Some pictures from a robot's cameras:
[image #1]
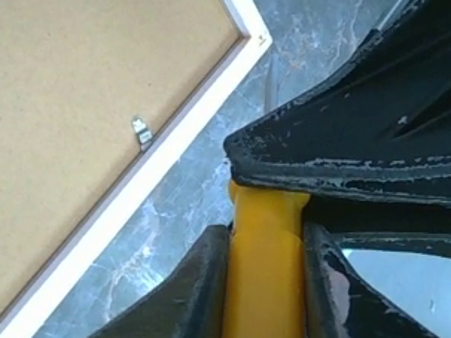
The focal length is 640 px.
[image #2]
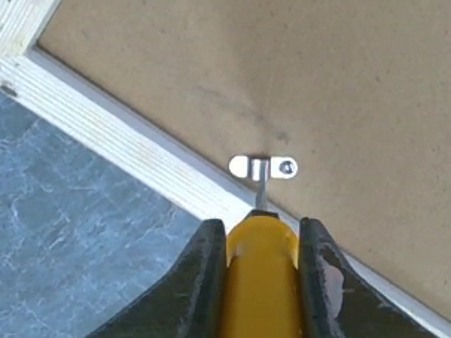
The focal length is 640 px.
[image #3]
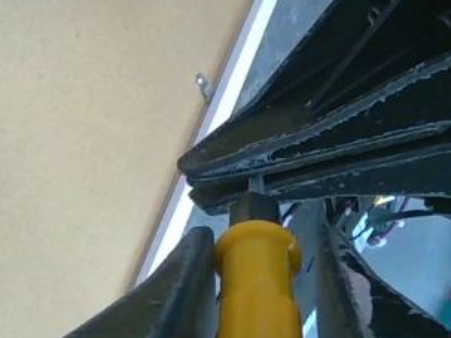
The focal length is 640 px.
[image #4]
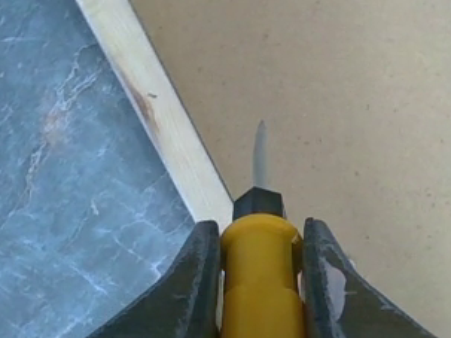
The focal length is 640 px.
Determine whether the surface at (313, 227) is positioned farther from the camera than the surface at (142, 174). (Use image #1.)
no

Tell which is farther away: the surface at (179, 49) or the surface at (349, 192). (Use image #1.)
the surface at (179, 49)

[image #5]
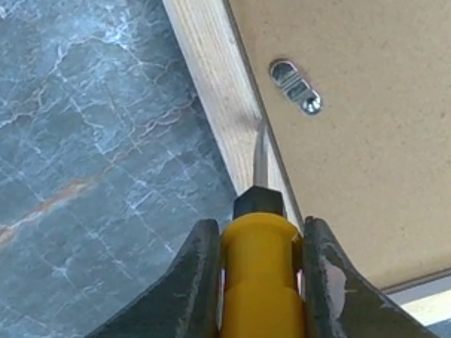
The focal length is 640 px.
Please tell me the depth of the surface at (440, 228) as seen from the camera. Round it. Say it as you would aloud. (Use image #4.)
twenty-seven centimetres

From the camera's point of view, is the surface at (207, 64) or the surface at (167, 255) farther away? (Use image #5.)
the surface at (167, 255)

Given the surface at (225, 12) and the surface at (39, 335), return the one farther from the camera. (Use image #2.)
the surface at (39, 335)

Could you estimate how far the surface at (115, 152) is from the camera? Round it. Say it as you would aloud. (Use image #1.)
thirty-six centimetres

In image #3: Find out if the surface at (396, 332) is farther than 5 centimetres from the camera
yes

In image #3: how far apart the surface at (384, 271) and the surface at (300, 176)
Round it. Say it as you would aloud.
fifty-nine centimetres

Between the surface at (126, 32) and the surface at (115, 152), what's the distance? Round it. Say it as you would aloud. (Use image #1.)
seven centimetres

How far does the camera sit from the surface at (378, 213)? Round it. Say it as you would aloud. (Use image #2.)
twenty-two centimetres

